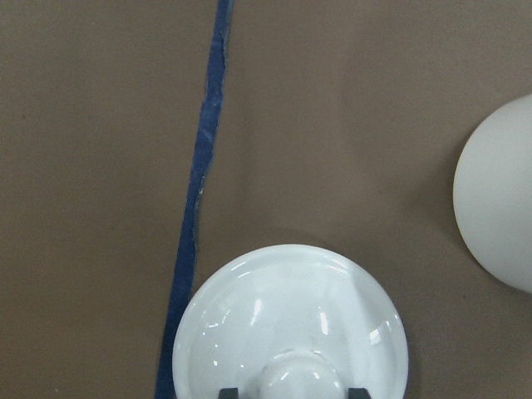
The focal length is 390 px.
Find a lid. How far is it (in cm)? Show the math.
Position in the image: (291, 317)
Edge pixels: (181, 321), (401, 321)
Span in pixels = 401 - 181 = 220 px
Real span ≈ 9.8 cm
Depth = focal length · real span / span in pixels = 390 · 9.8 / 220 = 17.4 cm
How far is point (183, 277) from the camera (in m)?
0.18
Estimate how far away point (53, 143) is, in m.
0.18
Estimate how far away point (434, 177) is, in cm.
19.0
